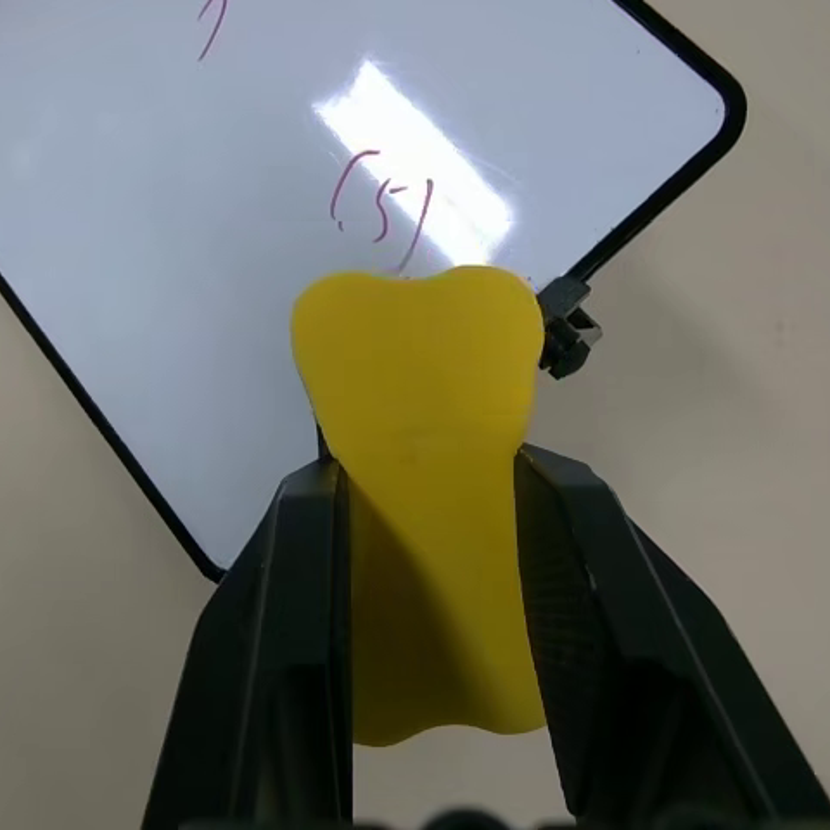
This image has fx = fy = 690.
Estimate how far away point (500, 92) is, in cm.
15.1
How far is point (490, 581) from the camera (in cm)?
9.3
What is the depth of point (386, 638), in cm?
9.4
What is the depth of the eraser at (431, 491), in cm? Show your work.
Real size ~ 6.3 cm
Edge pixels: (412, 279), (452, 723)
Size in the image = sqrt((452 - 412)**2 + (723 - 279)**2) = 446 px
Distance = focal length * real size / size in the image = 690 * 6.3 / 446 = 9.7 cm
